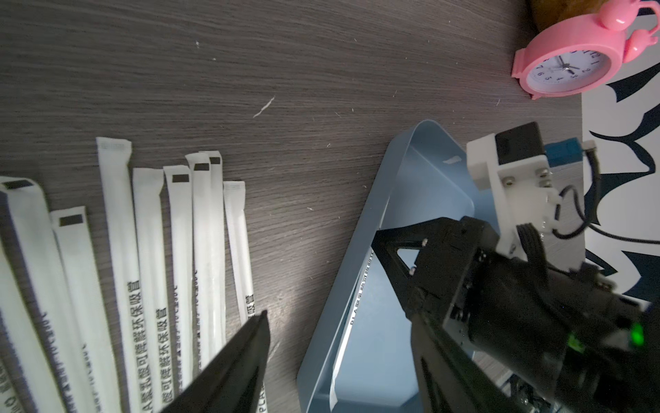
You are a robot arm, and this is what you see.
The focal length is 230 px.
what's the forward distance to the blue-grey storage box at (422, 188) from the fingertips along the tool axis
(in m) 0.176m.
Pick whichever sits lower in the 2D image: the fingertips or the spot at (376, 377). The spot at (376, 377).
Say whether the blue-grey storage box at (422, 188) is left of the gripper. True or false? False.
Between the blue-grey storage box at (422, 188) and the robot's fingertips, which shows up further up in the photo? The blue-grey storage box at (422, 188).
